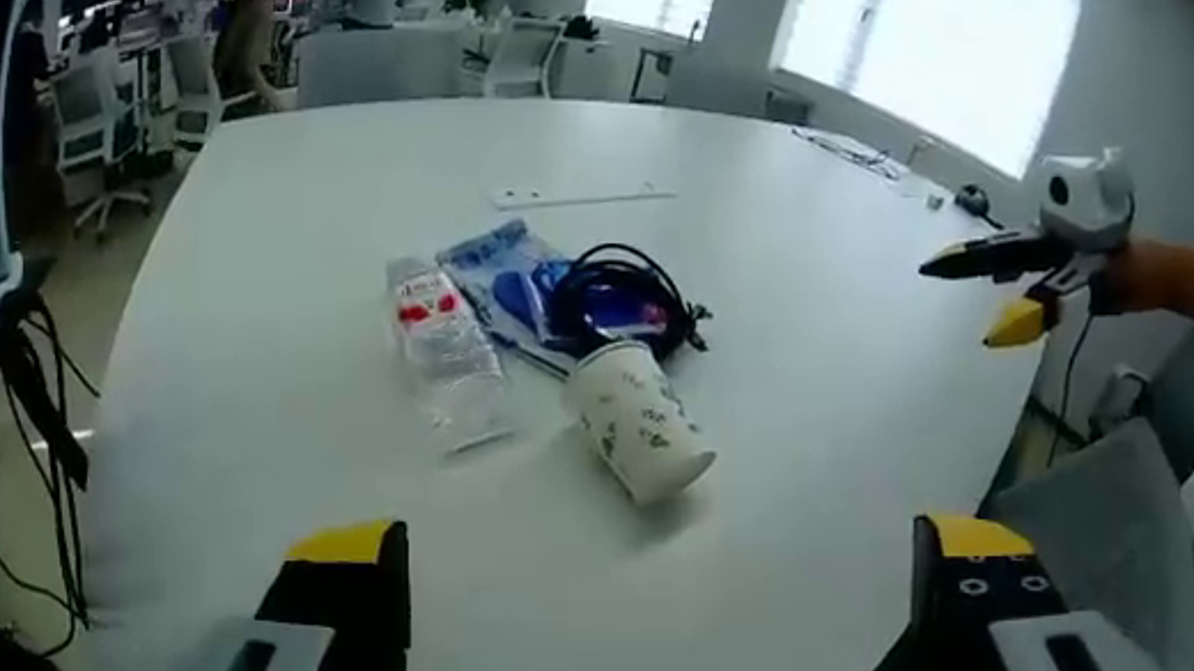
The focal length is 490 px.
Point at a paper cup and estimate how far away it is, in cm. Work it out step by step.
Position in the image: (618, 391)
Endpoints: (592, 353), (681, 490)
Span in pixels = sqrt((681 - 592)^2 + (490 - 353)^2) = 163 px
Actual span ≈ 9.3 cm
Distance = focal length * actual span / span in pixels = 490 * 9.3 / 163 = 28.0 cm
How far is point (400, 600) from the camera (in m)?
0.071
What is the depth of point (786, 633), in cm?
22.3
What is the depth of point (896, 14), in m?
2.131
